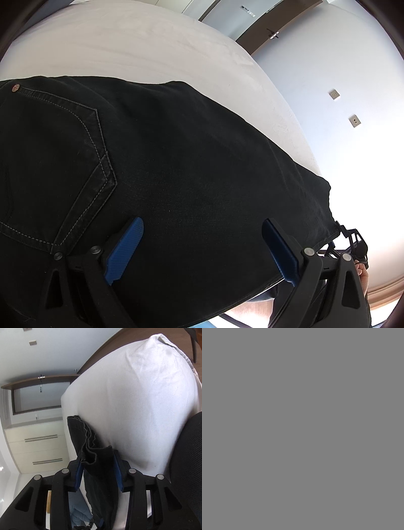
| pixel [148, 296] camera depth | 93 mm |
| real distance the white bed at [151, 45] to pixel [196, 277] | 414 mm |
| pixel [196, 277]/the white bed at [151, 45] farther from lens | the white bed at [151, 45] |
